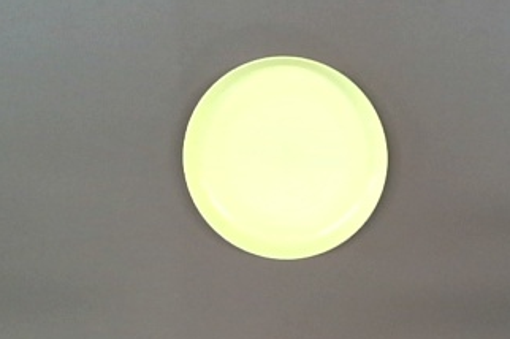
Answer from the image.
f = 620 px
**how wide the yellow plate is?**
It's about 18.5 centimeters across.

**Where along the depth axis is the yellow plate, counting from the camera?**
Approximately 56.2 centimeters.

